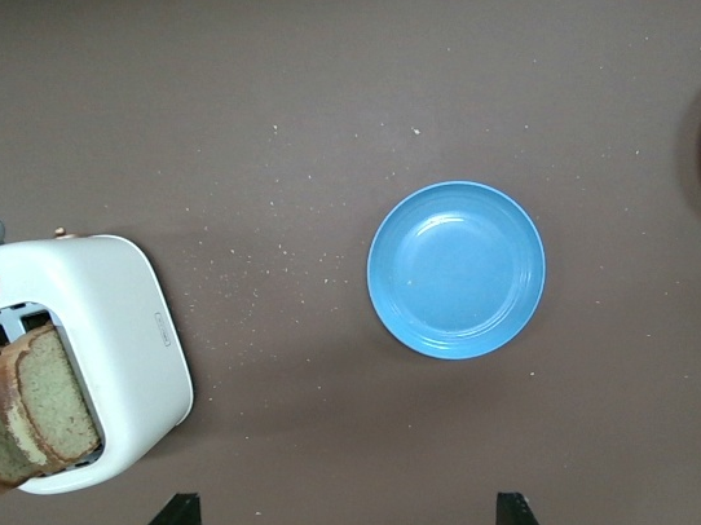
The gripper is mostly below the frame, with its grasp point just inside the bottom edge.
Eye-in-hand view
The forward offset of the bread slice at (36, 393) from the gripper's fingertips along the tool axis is 21cm.
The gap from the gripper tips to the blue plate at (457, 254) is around 43cm.
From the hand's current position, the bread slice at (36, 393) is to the left.
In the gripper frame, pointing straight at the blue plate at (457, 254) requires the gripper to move up.
